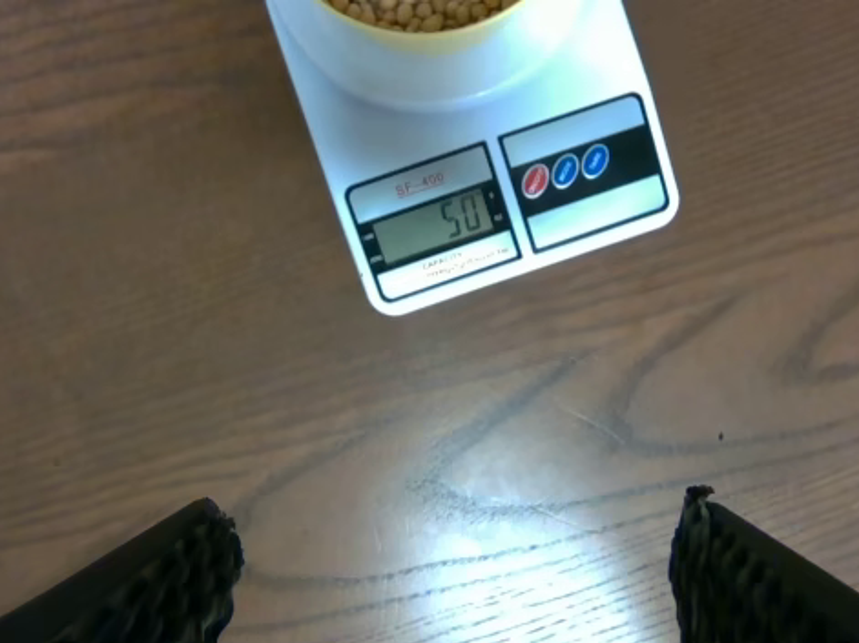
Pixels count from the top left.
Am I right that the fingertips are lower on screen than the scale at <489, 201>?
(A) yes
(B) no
A
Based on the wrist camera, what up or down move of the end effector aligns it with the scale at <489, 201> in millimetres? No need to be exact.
6 millimeters up
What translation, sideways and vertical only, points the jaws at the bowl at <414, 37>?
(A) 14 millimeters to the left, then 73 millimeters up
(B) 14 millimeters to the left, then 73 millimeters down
A
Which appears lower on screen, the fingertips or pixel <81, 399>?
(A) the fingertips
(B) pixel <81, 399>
A
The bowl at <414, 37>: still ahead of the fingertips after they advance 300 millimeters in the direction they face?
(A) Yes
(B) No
B
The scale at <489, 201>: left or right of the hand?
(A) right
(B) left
A
